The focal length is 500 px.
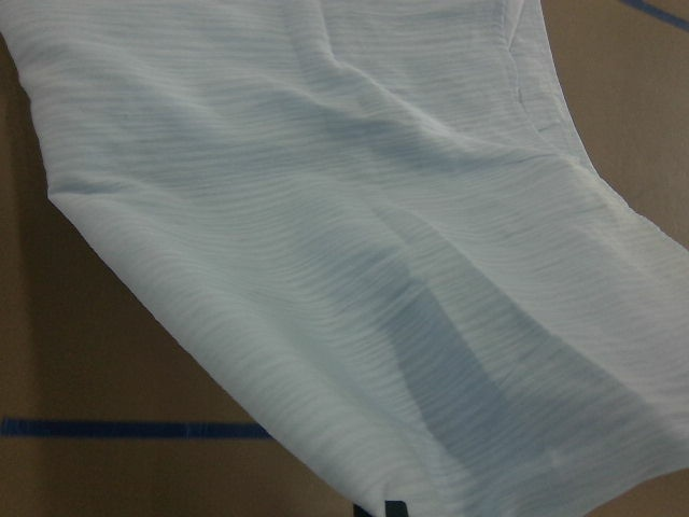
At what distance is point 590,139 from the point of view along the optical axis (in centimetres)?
38.3

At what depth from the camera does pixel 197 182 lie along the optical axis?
255 mm

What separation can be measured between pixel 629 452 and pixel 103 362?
0.278 meters

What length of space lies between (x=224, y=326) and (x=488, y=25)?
0.280 metres

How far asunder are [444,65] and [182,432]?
0.277m

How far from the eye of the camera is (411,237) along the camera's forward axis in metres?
0.270

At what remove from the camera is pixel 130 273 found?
0.223m

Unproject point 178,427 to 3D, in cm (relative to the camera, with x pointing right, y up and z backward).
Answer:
(-9.2, -9.1, -27.6)

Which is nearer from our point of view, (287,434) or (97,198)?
(287,434)

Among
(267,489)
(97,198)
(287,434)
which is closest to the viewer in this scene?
(287,434)

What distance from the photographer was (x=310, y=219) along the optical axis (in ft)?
0.872

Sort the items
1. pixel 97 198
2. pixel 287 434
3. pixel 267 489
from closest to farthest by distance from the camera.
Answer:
1. pixel 287 434
2. pixel 97 198
3. pixel 267 489

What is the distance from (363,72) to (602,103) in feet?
0.709

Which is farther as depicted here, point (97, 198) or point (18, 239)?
point (18, 239)

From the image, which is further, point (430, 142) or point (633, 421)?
point (430, 142)

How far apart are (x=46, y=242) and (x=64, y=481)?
0.124 metres

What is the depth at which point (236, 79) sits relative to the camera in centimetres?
27.4

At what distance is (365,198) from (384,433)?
126 mm

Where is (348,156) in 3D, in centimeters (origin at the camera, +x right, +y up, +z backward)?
(0.2, 6.0, -28.5)

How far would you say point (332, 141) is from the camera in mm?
282

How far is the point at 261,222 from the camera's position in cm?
26.2

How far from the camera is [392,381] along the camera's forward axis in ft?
0.831

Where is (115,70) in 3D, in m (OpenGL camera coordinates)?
(-0.114, 0.095, -0.248)
